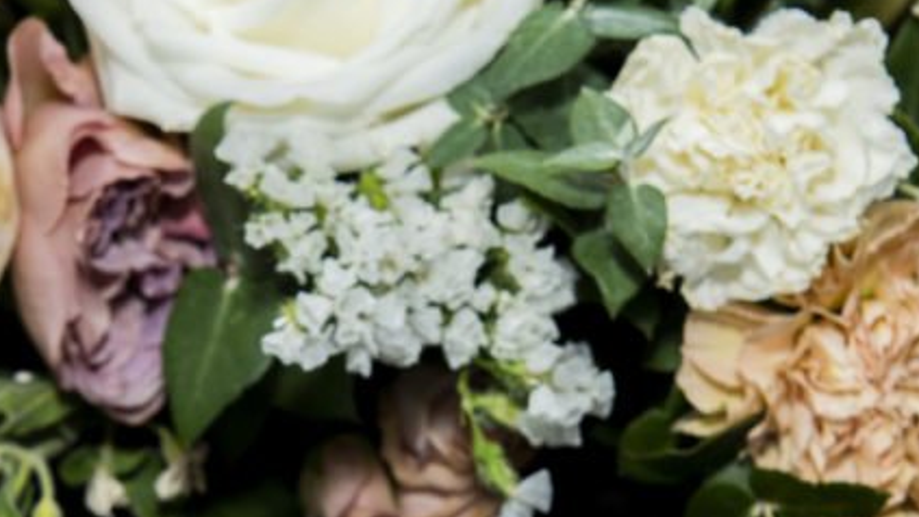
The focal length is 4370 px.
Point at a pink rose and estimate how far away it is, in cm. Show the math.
Position in the image: (94, 231)
Endpoints: (38, 20), (137, 418)
Apparent size = √((137 - 38)² + (418 - 20)²) = 410 px
Actual size ≈ 8.0 cm
Depth = focal length · actual size / apparent size = 4370 · 8.0 / 410 = 85.3 cm
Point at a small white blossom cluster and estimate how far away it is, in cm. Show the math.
Position in the image: (418, 276)
Endpoints: (222, 157), (609, 387)
Apparent size = √((609 - 222)² + (387 - 157)²) = 450 px
Actual size ≈ 8.5 cm
Depth = focal length · actual size / apparent size = 4370 · 8.5 / 450 = 82.5 cm
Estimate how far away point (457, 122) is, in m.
0.822
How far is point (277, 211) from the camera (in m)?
0.819
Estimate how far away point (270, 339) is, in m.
0.820
